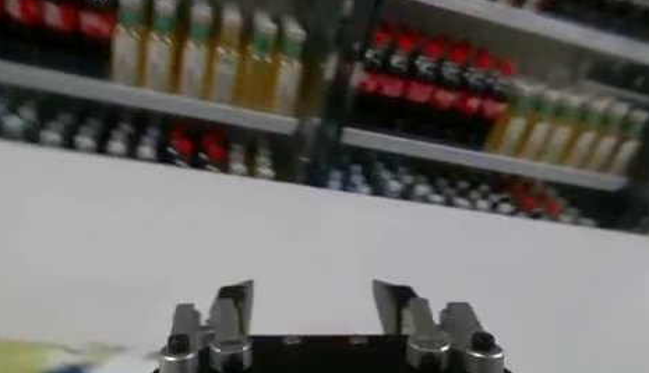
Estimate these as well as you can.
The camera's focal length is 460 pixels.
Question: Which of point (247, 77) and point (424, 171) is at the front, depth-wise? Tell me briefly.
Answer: I'd say point (247, 77).

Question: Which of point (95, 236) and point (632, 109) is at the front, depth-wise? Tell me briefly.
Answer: I'd say point (95, 236).

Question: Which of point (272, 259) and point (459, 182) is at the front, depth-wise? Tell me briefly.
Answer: I'd say point (272, 259).

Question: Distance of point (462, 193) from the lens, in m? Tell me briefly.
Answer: Approximately 1.40m.

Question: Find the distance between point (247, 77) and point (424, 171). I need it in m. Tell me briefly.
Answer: Close to 0.66m.

